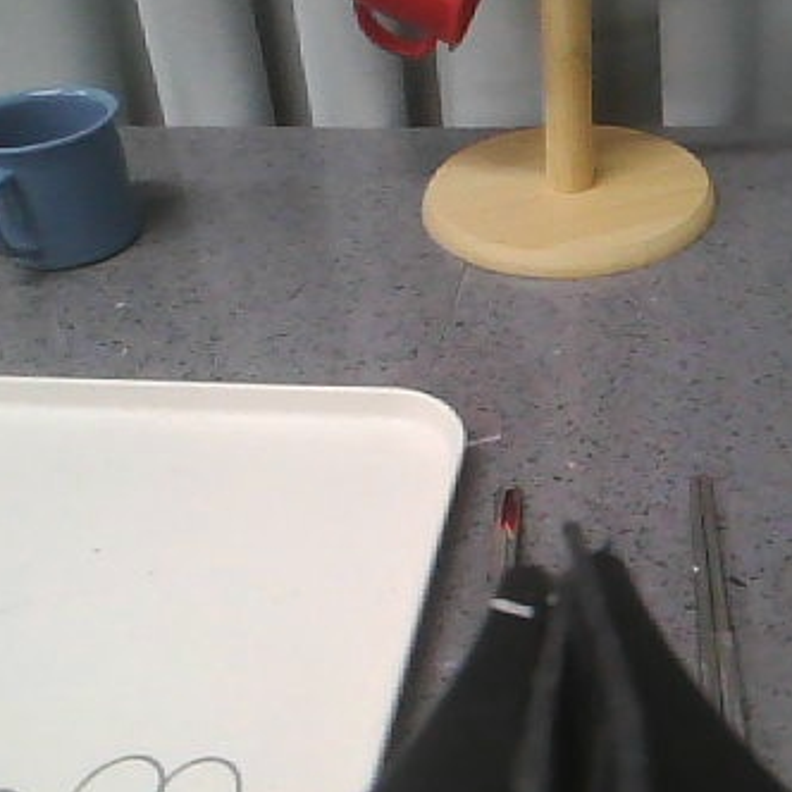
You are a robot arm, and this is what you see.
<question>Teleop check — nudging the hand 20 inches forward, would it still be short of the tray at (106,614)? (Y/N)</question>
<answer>N.</answer>
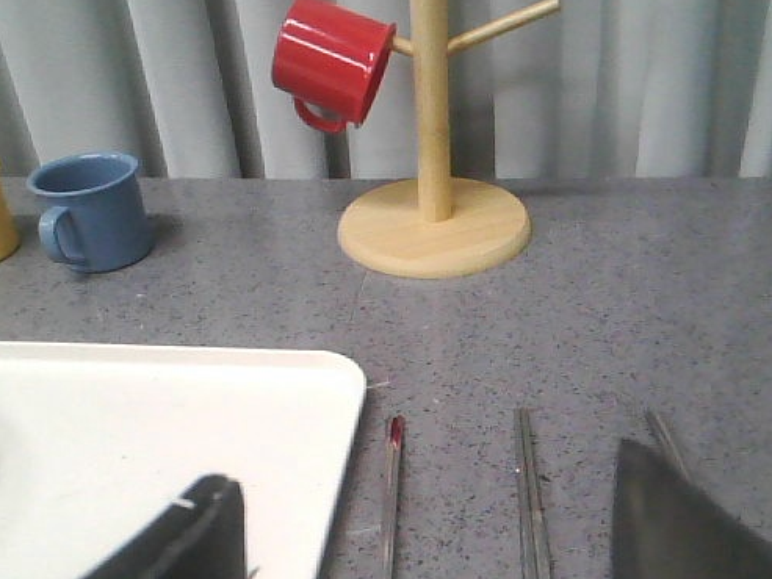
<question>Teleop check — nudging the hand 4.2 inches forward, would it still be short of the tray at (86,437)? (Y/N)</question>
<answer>Y.</answer>
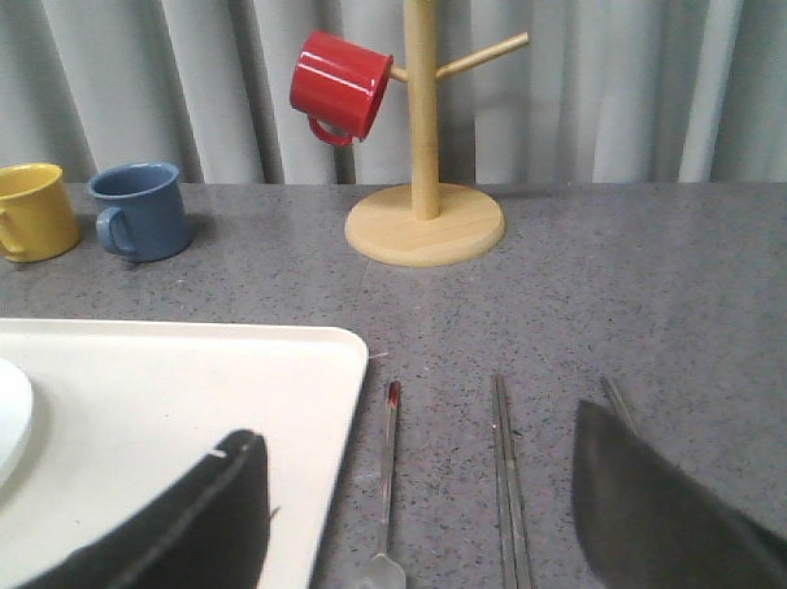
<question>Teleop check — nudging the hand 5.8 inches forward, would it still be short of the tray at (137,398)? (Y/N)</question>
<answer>Y.</answer>
